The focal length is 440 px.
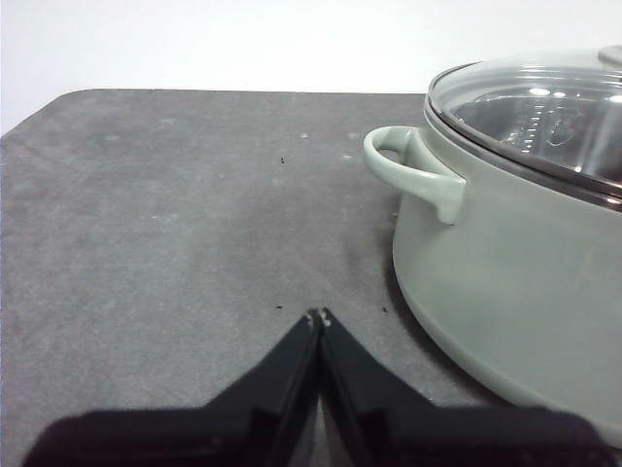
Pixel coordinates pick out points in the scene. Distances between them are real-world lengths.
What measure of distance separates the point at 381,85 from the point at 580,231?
0.623 meters

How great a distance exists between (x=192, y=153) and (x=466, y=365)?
0.391 meters

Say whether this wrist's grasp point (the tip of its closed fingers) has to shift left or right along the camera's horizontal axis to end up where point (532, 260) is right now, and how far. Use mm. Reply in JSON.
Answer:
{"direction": "right", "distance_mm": 90}

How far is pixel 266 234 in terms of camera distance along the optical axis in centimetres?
37.5

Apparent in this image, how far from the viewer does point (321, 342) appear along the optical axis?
0.358ft

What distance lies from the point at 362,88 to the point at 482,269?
0.593m

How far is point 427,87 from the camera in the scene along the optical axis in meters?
0.747

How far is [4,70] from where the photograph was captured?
689 millimetres

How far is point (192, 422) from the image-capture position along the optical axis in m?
0.055

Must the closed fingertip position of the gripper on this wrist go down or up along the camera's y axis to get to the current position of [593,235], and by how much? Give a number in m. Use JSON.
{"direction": "up", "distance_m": 0.026}

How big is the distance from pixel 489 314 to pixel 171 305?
0.662 feet

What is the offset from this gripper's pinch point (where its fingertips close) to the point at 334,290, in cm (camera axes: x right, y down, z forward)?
(1.2, 1.4, 18.6)

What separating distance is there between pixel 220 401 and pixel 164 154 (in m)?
0.470

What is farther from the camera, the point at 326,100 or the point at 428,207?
the point at 326,100

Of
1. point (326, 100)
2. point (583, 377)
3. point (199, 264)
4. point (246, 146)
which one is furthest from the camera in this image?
point (326, 100)

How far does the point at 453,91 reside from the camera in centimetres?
28.7

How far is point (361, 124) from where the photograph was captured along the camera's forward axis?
613 millimetres

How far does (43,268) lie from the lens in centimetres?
32.9

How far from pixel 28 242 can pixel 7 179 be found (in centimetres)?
13.5

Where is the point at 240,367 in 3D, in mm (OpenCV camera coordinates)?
(-45, 78, 259)

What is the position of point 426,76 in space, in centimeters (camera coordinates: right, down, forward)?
(17.9, -26.3, 73.7)

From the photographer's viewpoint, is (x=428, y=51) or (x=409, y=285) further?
(x=428, y=51)

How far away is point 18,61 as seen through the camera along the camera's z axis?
68.3 centimetres

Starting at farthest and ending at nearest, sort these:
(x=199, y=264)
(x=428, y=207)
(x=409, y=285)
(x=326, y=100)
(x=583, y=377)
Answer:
(x=326, y=100) > (x=199, y=264) > (x=409, y=285) > (x=428, y=207) > (x=583, y=377)

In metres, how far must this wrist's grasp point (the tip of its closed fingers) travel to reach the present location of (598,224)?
0.112

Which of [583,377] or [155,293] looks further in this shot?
[155,293]

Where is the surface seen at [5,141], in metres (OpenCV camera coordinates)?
(-0.370, -0.109, 0.523)
